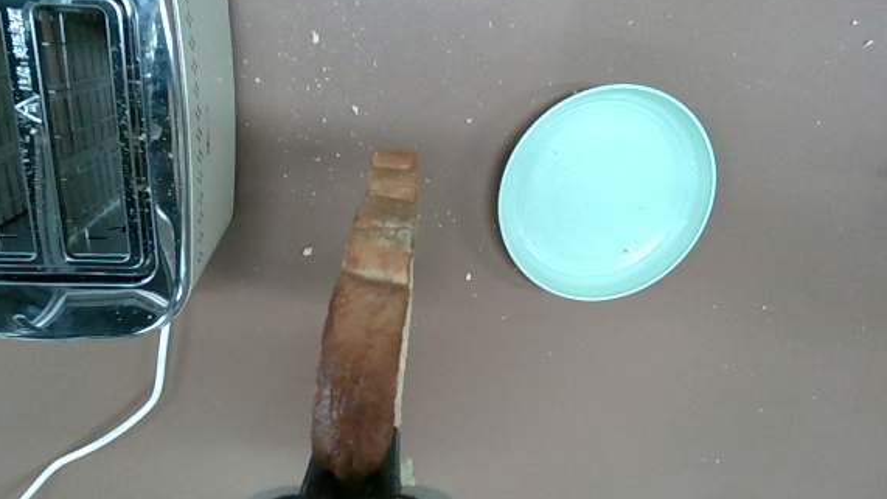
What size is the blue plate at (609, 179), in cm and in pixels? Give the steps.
Real span ≈ 19.9 cm
Edges: (525, 274), (689, 110)
Apparent span = √((689 - 525)² + (274 - 110)²) = 232 px
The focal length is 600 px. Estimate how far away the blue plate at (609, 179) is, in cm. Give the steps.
Distance = focal length · real span / apparent span = 600 · 19.9 / 232 = 51.5 cm
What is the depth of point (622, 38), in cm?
50.9
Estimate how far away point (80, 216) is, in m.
0.347
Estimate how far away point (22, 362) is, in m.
0.558
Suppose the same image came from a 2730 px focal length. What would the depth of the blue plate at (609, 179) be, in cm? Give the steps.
Distance = focal length · real span / apparent span = 2730 · 19.9 / 232 = 234.2 cm
